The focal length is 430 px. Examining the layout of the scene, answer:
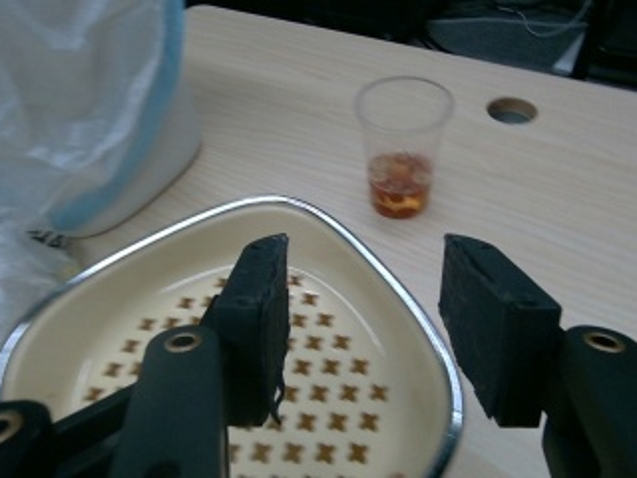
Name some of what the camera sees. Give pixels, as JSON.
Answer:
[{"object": "basket", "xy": [174, 303]}]

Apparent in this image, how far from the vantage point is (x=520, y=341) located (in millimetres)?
71

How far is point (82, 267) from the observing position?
35.2 cm

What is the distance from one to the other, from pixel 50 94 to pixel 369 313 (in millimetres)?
250

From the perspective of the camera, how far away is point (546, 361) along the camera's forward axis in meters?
0.071

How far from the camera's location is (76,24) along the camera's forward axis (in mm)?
269

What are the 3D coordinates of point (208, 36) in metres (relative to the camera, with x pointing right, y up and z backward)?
(-0.158, 0.290, -0.620)

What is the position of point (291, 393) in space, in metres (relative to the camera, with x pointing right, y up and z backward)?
(-0.016, -0.092, -0.259)

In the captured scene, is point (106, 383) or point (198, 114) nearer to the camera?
point (106, 383)

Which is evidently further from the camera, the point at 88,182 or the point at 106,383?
the point at 88,182

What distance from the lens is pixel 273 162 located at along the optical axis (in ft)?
1.368

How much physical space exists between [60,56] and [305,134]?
0.739 feet

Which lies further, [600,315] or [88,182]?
[88,182]

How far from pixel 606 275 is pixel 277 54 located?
454mm

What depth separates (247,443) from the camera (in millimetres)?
242

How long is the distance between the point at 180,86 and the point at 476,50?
1.679 metres

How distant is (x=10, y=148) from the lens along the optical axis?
0.276 meters

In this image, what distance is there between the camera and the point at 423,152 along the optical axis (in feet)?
0.990
